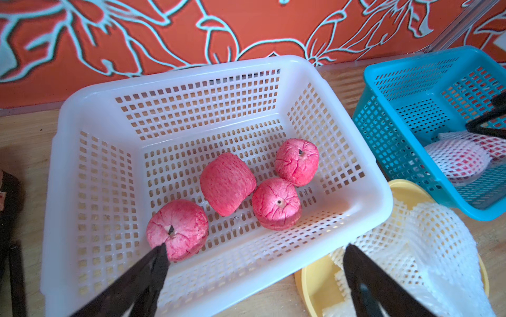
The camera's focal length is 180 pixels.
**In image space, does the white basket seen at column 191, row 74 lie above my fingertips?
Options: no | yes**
yes

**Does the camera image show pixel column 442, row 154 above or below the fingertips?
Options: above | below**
above

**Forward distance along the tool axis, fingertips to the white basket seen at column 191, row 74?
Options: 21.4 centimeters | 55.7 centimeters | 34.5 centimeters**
21.4 centimeters

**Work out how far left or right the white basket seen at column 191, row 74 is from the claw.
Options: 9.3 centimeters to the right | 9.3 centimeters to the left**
9.3 centimeters to the left

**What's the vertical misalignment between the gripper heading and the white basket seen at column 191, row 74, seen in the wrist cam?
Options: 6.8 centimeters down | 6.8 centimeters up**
6.8 centimeters up

